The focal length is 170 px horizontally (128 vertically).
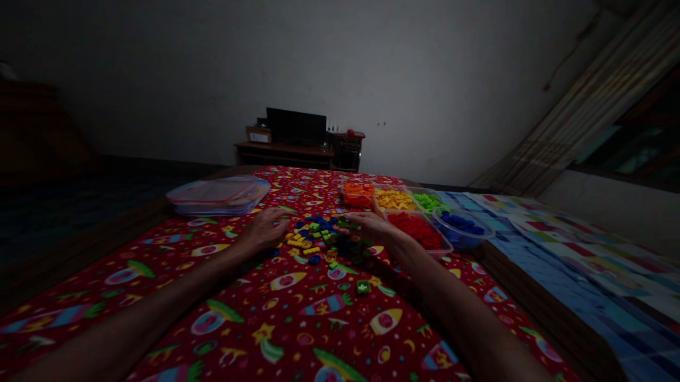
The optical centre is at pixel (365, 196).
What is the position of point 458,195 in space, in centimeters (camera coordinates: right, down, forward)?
(86.7, -0.9, 155.4)

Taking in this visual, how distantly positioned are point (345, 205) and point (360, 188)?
0.288 ft

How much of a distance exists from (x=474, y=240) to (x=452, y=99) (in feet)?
6.604

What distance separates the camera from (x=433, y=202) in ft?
1.877

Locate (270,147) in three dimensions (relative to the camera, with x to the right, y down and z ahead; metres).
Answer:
(-0.889, -0.599, 1.567)

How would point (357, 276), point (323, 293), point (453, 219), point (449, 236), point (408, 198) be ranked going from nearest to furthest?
point (323, 293) < point (357, 276) < point (449, 236) < point (453, 219) < point (408, 198)

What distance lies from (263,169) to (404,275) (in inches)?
30.40

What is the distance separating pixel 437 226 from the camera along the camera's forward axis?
16.80 inches

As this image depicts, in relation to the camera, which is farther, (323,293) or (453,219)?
(453,219)

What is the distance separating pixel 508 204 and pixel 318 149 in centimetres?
200.7

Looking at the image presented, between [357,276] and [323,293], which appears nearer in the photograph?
[323,293]

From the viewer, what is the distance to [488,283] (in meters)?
0.343

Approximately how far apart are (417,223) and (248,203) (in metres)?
0.441

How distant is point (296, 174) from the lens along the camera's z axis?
2.440 ft

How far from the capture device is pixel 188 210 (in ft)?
1.335

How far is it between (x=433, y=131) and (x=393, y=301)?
215.4cm

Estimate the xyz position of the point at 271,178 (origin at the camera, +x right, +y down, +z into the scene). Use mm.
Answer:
(-367, -90, 655)

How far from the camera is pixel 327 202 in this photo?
548mm

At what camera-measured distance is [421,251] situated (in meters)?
0.275

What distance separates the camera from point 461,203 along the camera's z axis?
1363 mm

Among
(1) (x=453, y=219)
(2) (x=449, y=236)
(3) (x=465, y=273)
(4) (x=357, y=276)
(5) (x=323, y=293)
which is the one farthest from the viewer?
(1) (x=453, y=219)

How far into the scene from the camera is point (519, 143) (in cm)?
202.5

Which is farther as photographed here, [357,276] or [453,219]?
[453,219]
